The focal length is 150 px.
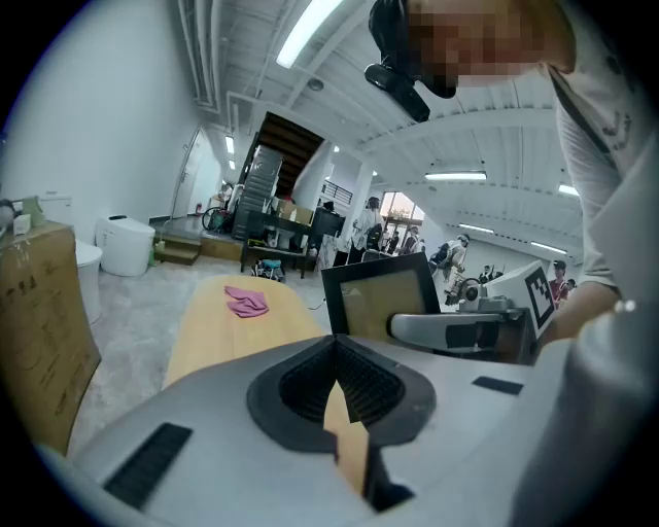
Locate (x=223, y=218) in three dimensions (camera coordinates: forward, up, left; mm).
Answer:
(2597, 802, 2107)

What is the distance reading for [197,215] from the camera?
389.4 cm

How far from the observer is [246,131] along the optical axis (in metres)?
2.710

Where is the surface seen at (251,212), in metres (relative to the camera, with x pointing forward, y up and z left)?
(1.779, 0.599, 1.019)

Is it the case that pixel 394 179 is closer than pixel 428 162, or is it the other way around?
pixel 428 162

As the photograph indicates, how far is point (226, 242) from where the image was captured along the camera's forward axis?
6.900 feet

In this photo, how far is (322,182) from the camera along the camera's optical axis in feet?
9.508

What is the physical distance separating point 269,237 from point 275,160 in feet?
4.492

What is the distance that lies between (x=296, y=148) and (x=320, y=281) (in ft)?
9.452

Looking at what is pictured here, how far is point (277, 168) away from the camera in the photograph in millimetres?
2395

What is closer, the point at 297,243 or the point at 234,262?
the point at 234,262

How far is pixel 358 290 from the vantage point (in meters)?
0.135

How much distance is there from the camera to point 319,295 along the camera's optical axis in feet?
6.559

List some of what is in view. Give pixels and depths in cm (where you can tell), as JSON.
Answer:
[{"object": "cardboard box", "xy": [39, 330]}, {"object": "table", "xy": [221, 335], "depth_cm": 37.4}, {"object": "pink cloth", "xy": [245, 301], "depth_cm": 55.8}]

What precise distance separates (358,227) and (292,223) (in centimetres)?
109.8

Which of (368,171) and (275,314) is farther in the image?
(368,171)

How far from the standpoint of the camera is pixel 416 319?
0.112 m

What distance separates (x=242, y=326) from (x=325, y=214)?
2940 mm
